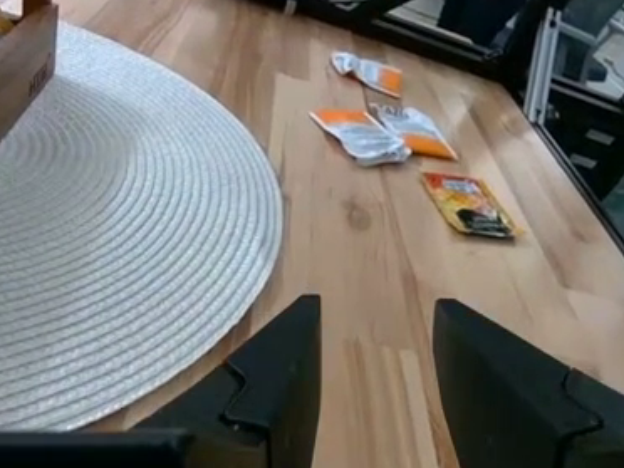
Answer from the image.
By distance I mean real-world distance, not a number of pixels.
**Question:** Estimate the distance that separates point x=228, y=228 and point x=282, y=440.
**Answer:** 25.4 centimeters

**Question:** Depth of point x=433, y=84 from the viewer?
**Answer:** 65.3 centimeters

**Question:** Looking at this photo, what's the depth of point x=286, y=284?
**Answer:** 29.4 centimeters

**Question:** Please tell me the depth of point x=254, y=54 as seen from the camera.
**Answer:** 53.3 centimeters

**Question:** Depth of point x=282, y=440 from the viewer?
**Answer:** 6.4 centimeters

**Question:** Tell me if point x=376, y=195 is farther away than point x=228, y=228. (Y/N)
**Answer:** Y

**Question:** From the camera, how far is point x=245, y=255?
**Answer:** 29.9 centimeters

